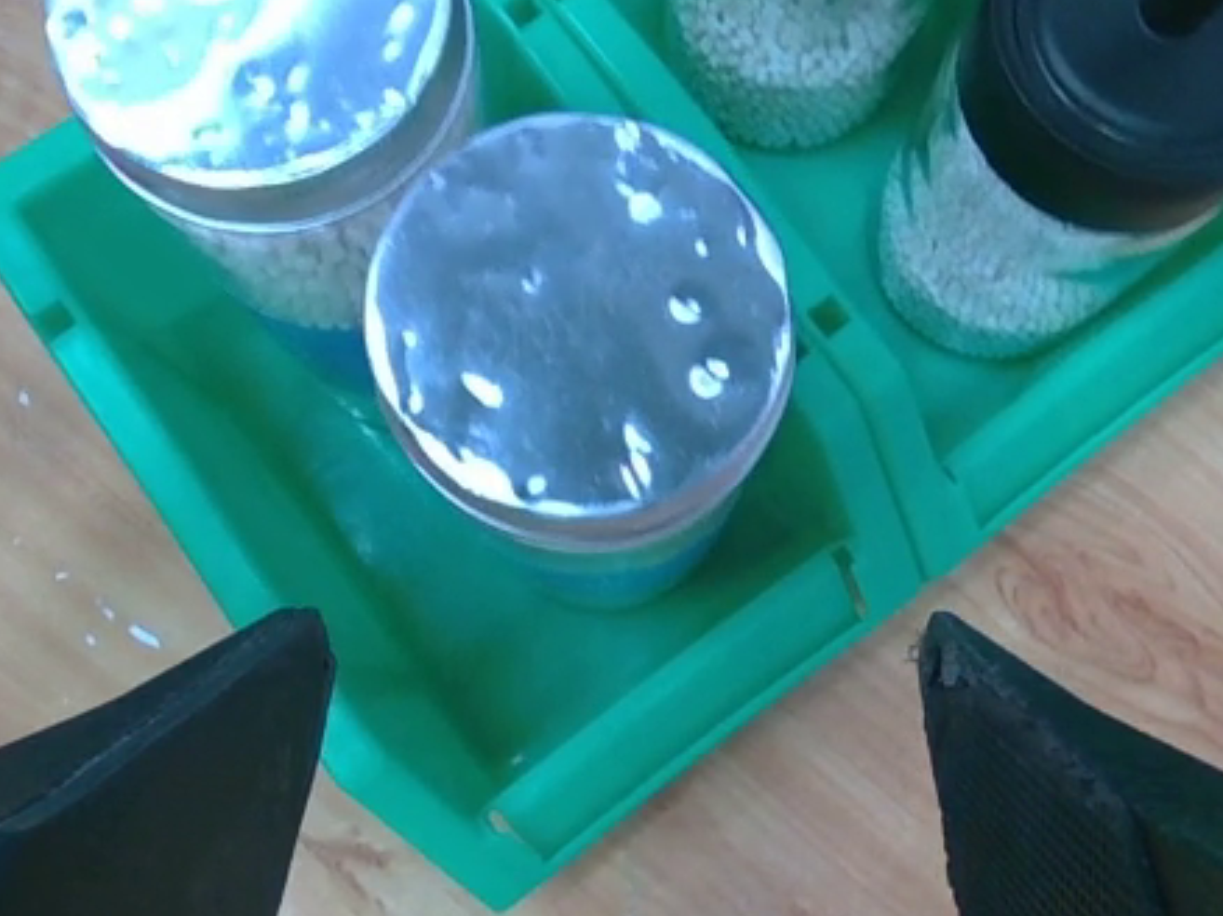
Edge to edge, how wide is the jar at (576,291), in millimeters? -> 58 millimeters
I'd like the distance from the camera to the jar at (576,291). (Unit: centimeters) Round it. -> 16 centimeters
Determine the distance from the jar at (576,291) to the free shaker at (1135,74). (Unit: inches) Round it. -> 5 inches
